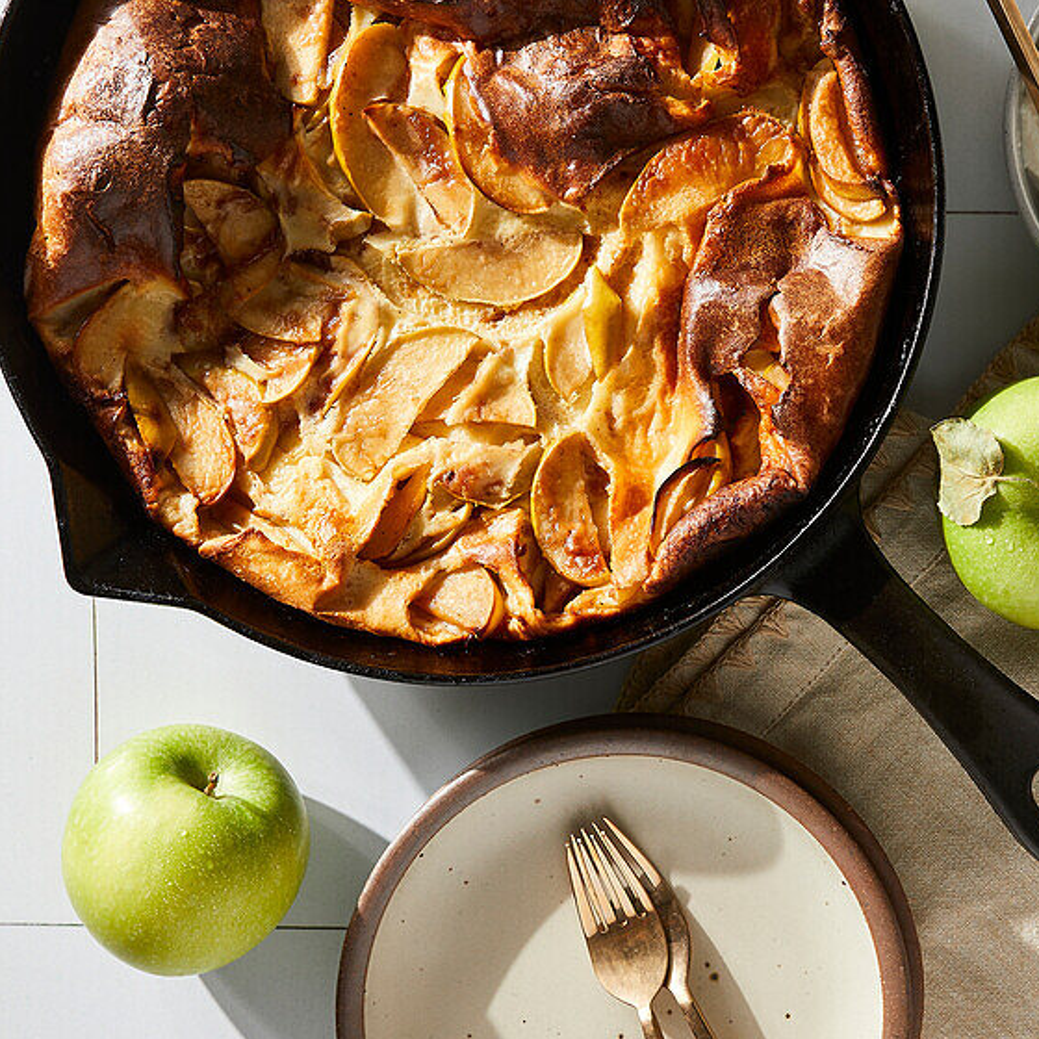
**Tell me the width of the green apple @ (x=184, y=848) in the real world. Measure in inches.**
2.9 in.

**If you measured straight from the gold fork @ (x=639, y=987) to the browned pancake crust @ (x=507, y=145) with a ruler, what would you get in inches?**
10.5 in.

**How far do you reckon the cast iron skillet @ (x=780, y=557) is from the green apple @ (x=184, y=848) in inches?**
8.1 in.

